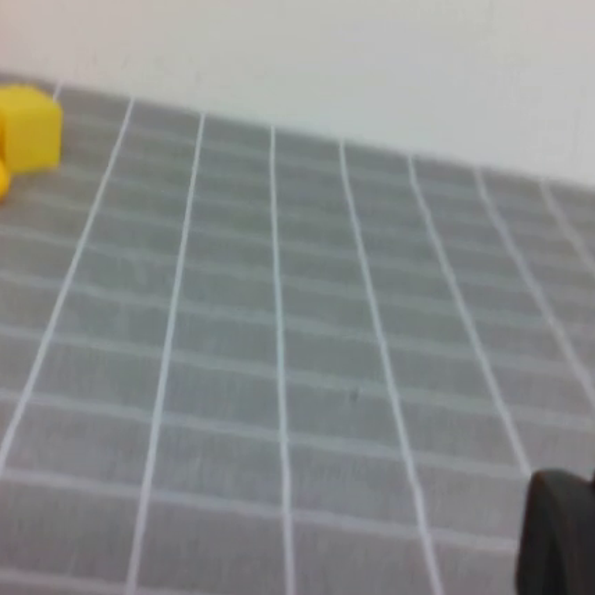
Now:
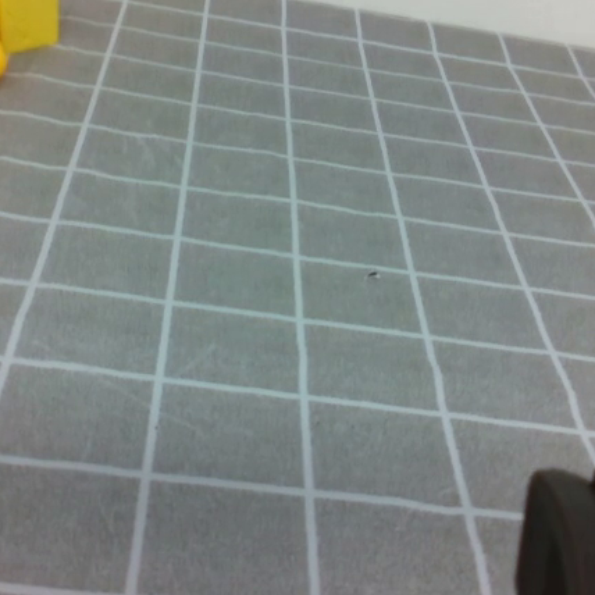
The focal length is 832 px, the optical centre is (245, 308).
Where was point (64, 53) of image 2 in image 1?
[64, 175]
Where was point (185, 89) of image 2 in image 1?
[177, 212]
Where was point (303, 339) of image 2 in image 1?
[287, 456]
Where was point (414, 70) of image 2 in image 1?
[394, 199]
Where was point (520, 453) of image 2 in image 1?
[500, 576]
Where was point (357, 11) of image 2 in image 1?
[342, 142]
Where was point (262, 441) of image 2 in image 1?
[245, 559]
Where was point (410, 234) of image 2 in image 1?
[391, 356]
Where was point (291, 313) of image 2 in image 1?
[275, 430]
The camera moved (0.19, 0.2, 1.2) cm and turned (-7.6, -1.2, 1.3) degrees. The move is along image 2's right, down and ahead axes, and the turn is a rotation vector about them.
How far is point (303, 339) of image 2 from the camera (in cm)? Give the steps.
In image 1: (287, 456)
Lens distortion: small
Without the rotation = (287, 456) rotated by (7.6, 1.2, -1.3) degrees = (306, 343)
Shift in y = 343 - 339 = 4 px, too small to triangulate
Estimated depth: about 30.9 cm
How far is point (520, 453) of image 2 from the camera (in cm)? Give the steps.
In image 1: (500, 576)
Lens distortion: small
Without the rotation = (500, 576) rotated by (7.6, 1.2, -1.3) degrees = (515, 454)
Shift in x = 515 - 520 = -5 px, too small to triangulate
Estimated depth: about 28.2 cm
